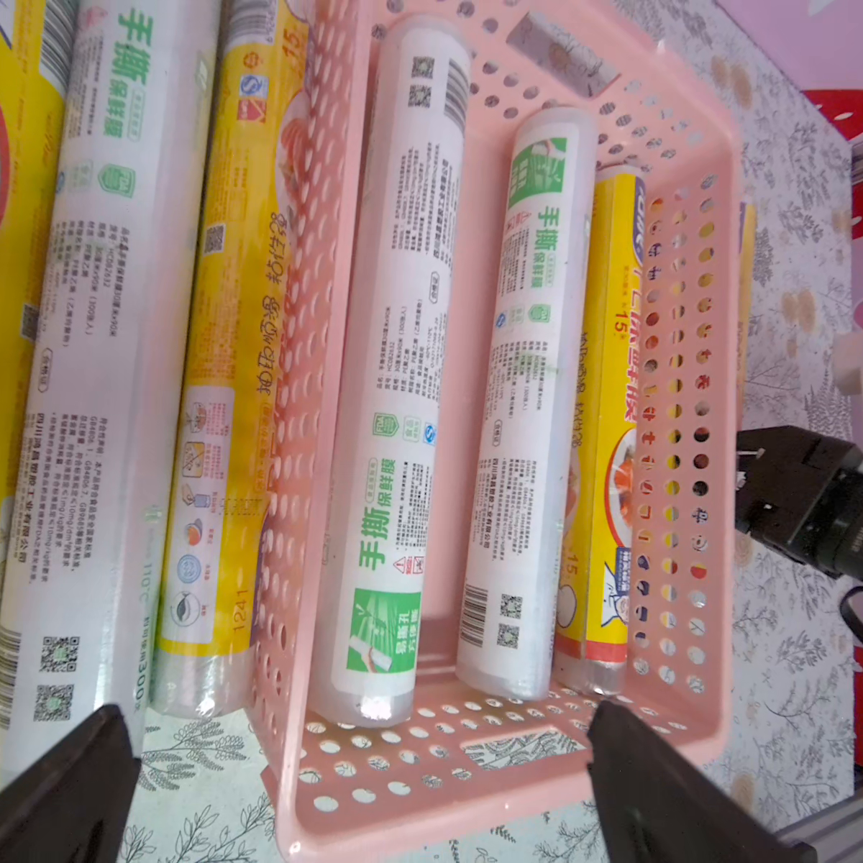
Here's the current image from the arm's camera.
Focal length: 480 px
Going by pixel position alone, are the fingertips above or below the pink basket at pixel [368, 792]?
Above.

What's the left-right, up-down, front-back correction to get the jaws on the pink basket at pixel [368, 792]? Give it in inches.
0.0 inches to the left, 3.8 inches down and 1.6 inches forward.

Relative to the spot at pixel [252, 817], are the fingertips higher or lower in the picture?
Higher.

